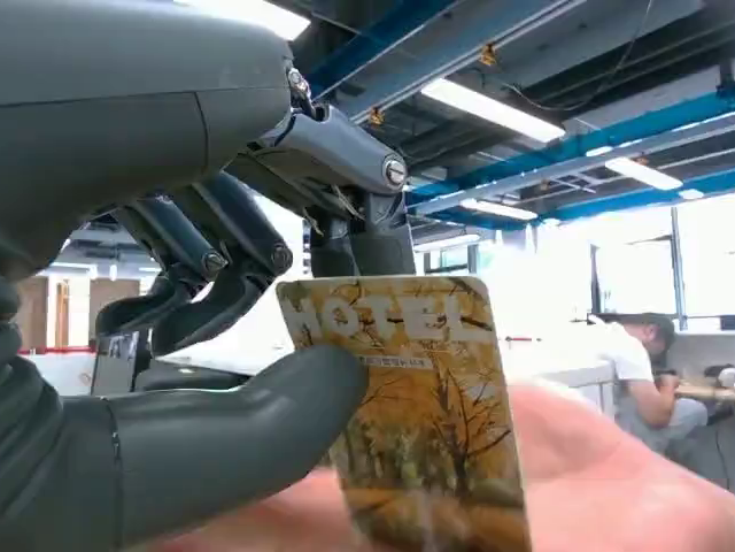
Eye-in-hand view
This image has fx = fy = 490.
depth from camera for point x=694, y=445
1.80 metres.
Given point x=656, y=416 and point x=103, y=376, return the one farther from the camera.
Point x=656, y=416.
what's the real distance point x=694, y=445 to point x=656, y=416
0.27 metres.
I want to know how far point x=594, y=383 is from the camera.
0.39 metres.
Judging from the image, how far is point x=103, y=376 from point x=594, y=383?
1.22 metres.
